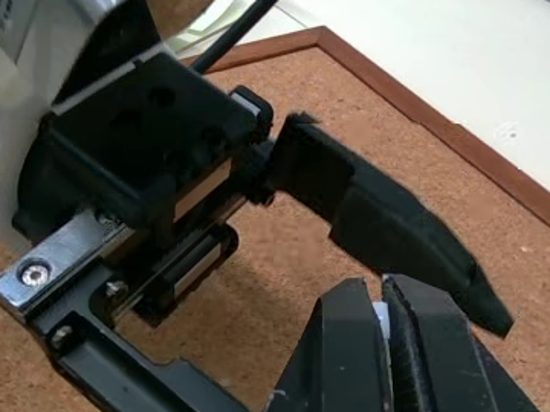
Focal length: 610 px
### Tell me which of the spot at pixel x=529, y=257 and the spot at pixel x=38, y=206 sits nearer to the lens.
the spot at pixel x=38, y=206

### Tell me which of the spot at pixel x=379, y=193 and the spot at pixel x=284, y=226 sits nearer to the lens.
the spot at pixel x=379, y=193

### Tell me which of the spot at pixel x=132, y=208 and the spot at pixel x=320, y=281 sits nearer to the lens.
the spot at pixel x=132, y=208

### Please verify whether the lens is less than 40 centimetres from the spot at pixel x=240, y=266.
yes

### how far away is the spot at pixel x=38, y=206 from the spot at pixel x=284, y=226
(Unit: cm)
12.6 centimetres

